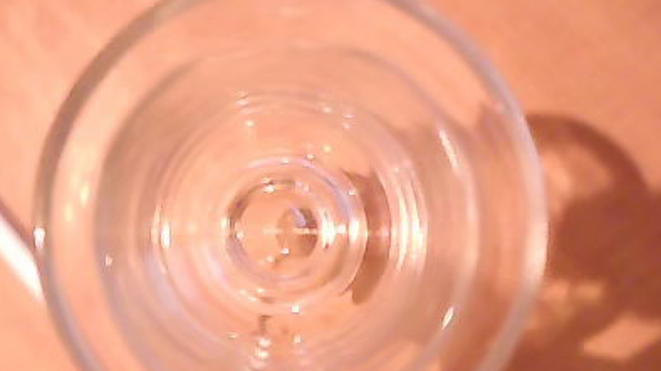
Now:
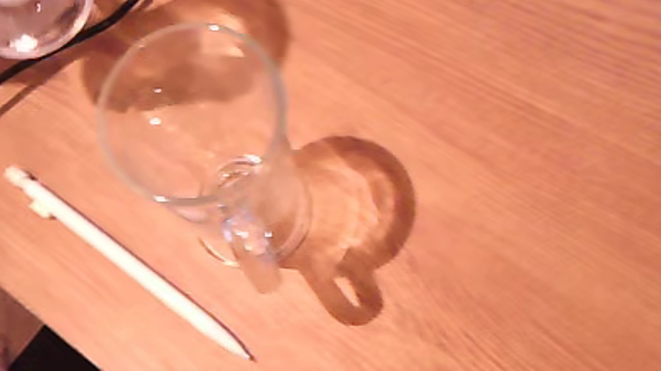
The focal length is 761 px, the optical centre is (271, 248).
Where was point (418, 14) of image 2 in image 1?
[566, 5]
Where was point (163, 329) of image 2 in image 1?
out of view
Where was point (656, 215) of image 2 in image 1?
out of view
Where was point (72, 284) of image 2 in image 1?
out of view
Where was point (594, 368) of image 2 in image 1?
out of view
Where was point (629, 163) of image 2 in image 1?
out of view
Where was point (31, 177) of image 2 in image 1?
out of view
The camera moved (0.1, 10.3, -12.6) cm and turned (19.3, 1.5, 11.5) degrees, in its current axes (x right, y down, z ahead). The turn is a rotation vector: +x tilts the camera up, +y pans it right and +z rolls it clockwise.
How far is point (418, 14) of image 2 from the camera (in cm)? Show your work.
Same point in image 1: (566, 5)
Lens distortion: small
With the camera's turn undone = (566, 5) rotated by (-19.3, -1.5, -11.5) degrees = (501, 221)
Shift in y = 221 - 14 = 207 px
Pixels from centre = 221 - 248 = -27 px
Depth = (focal length * move down - pixels from centre * move ahead) / shift = (761 * 10.3 - (-27) * (-12.6)) / 207 = (7838.3 - 340.2) / 207 = 7498.1 / 207 = 36.2 cm
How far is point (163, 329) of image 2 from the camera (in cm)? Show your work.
Same point in image 1: out of view, so can't triangulate
Depth ≈ 34.4 cm
